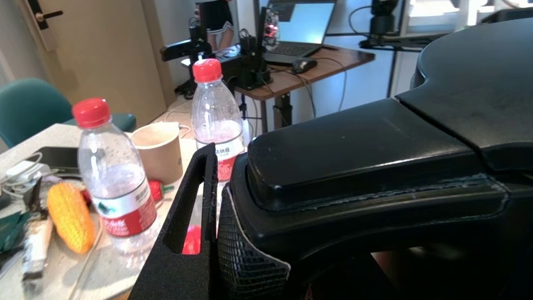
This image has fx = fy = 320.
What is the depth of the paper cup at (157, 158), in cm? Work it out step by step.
Physical size ≈ 9.6 cm
Edges: (154, 123), (159, 180)
Size in pixels = √((159 − 154)² + (180 − 123)²) = 57 px
Depth = focal length × physical size ÷ size in pixels = 320 × 9.6 ÷ 57 = 53.9 cm
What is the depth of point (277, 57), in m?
1.212
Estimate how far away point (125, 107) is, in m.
2.579
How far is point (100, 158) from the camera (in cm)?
31.1
